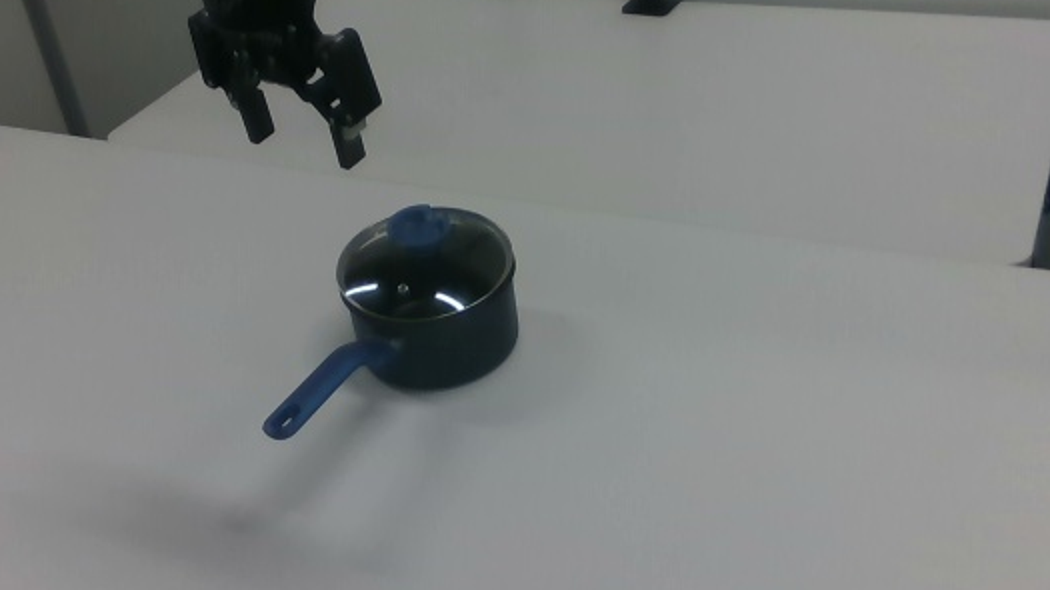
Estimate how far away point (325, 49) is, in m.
0.796
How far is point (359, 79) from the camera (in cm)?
81.6
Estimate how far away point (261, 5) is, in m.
0.788
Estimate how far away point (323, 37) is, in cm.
81.2
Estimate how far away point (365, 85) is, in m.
0.826
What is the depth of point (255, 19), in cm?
79.3
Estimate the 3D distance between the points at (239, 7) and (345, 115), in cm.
10.0
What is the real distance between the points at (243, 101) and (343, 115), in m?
0.102
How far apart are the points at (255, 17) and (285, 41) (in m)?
0.033
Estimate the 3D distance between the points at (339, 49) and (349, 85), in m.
0.025
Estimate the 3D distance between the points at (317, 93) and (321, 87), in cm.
0.6
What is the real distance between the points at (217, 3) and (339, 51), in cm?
8.5
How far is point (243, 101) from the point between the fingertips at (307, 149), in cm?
5.9
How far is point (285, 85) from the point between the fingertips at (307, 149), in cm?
6.4
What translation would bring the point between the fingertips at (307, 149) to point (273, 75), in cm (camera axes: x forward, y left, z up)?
-4.9, 1.7, 4.7
